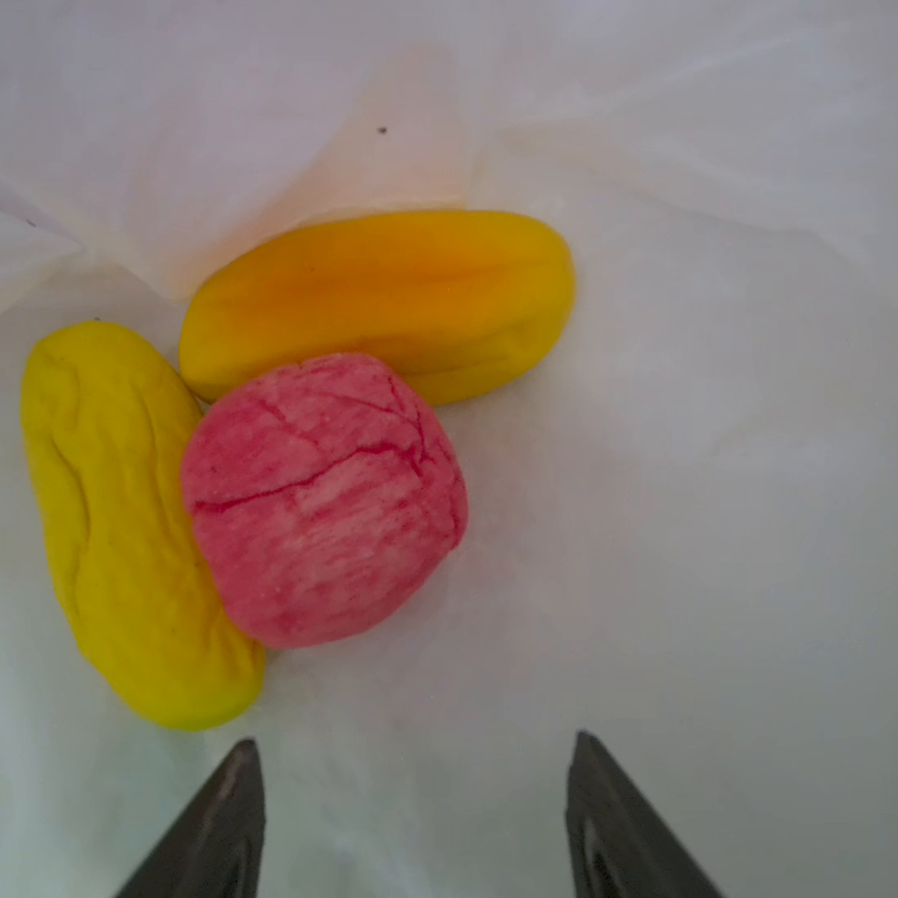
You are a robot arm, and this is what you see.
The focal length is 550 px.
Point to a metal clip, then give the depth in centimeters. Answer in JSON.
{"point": null, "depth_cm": null}
Camera-to-pink fruit range? I need it in centimeters. Answer in JSON.
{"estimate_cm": 12.8}
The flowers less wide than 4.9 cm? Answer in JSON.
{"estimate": null}
